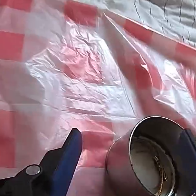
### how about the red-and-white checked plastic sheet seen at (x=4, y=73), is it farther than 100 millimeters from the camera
Yes.

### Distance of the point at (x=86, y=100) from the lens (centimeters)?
23.0

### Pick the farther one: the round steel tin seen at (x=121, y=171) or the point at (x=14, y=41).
point at (x=14, y=41)

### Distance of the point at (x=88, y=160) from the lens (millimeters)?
192

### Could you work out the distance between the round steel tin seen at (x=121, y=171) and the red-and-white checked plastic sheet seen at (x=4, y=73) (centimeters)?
15.1

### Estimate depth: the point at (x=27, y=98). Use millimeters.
190

